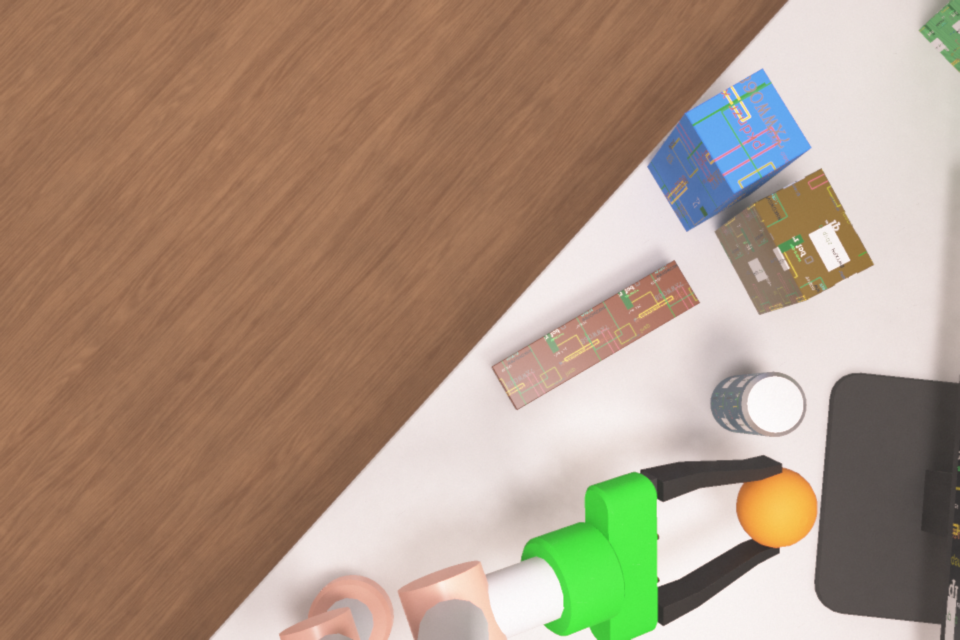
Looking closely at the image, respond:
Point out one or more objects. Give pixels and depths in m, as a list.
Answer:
- box (726, 150): 0.871 m

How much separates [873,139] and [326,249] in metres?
0.949

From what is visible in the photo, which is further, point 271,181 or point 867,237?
point 271,181

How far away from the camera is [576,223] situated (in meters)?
1.802

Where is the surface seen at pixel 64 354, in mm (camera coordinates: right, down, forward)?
(-650, 54, 1786)

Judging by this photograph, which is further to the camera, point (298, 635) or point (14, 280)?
point (14, 280)

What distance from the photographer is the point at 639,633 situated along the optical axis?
0.804m

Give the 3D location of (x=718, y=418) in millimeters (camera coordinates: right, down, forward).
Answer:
(216, 89, 1033)

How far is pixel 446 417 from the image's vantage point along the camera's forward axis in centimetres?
105.7

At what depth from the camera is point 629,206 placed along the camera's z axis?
42.17 inches

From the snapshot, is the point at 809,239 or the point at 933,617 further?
the point at 933,617

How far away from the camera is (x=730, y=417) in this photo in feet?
3.217

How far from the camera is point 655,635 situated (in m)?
1.043

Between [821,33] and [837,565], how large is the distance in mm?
497

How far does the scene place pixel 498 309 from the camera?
1792 millimetres

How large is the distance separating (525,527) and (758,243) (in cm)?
33.2

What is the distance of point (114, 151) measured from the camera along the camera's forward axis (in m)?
1.810

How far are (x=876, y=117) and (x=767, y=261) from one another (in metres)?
0.229
